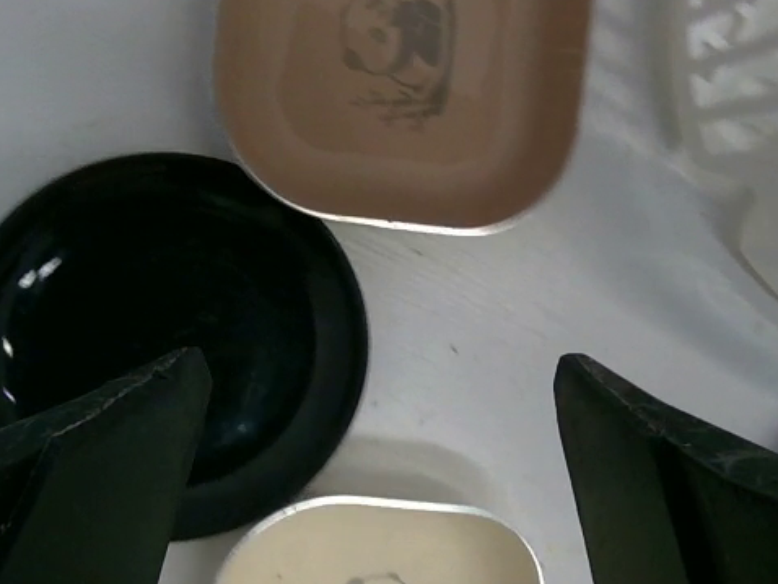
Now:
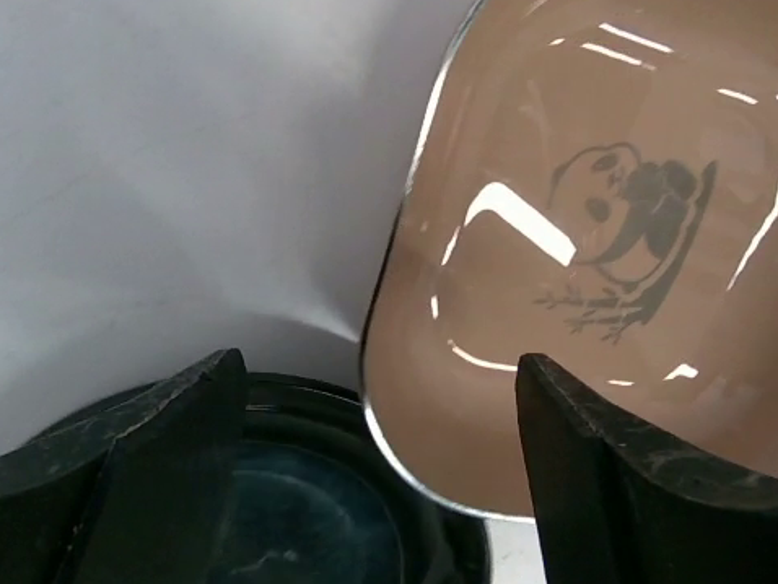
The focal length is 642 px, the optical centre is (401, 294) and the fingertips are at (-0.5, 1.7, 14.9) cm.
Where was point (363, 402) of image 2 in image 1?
[236, 158]
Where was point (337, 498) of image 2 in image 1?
[239, 264]
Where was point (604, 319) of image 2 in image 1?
[407, 114]
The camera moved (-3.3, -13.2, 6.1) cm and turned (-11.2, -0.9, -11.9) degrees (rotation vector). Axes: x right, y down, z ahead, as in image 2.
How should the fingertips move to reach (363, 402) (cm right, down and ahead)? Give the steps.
In image 1: (236, 158)
Lens distortion: small
Without the rotation = (236, 158) rotated by (11.2, 0.9, 11.9) degrees = (283, -12)
Parallax in y = -12 − 402 = -414 px
Pixels from centre = -12 − 294 = -306 px
Depth = (focal length × move down − pixels from centre × move ahead) / parallax = (642 × (-13.2) − (-306) × 6.1) / (-414) = (-8474.4 − (-1866.6)) / (-414) = -6607.8 / (-414) = 16.0 cm
Right of the camera = (x − centre x) × depth / focal length = (363 − 401) × 16.0 / 642 = -0.9 cm
Down from the camera = (y − centre y) × depth / focal length = (402 − 294) × 16.0 / 642 = 2.7 cm
From the fingertips = (right, down, depth) − fingertips = (-0.9, 2.7, 16.0) − (-0.5, 1.7, 14.9) = (-0.4, 1.0, 1.1) cm
Would closing now pinch that exact spot? maybe
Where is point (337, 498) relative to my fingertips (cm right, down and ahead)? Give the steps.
In image 1: (239, 264)
Lens distortion: small
Without the rotation = (239, 264) rotated by (11.2, 0.9, 11.9) degrees = (268, 103)
Parallax in y = 103 − 498 = -395 px
Pixels from centre = 103 − 294 = -191 px
Depth = (focal length × move down − pixels from centre × move ahead) / parallax = (642 × (-13.2) − (-191) × 6.1) / (-395) = (-8474.4 − (-1165.1)) / (-395) = -7309.3 / (-395) = 18.5 cm
Right of the camera = (x − centre x) × depth / focal length = (337 − 401) × 18.5 / 642 = -1.8 cm
Down from the camera = (y − centre y) × depth / focal length = (498 − 294) × 18.5 / 642 = 5.9 cm
From the fingertips = (right, down, depth) − fingertips = (-1.8, 5.9, 18.5) − (-0.5, 1.7, 14.9) = (-1.3, 4.2, 3.6) cm
Would closing now pinch that exact spot? no
